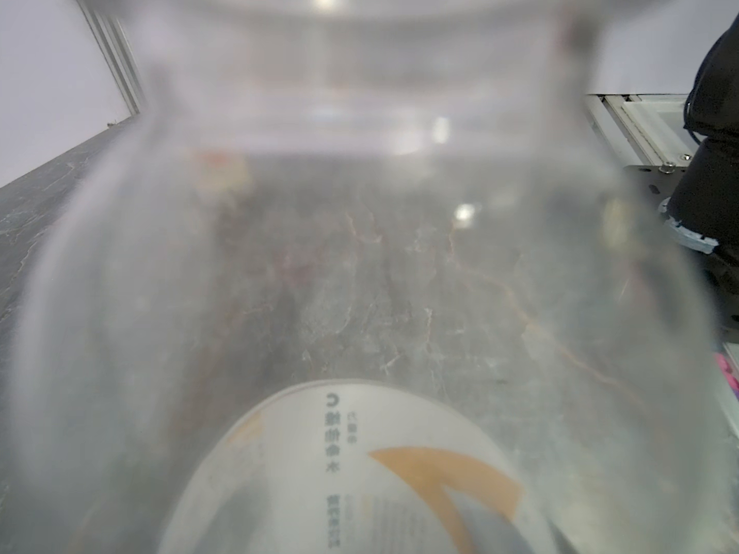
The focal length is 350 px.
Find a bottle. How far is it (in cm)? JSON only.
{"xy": [360, 367], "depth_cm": 21.2}
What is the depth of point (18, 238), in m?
0.352
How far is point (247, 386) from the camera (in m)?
0.210
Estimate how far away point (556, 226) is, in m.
0.293
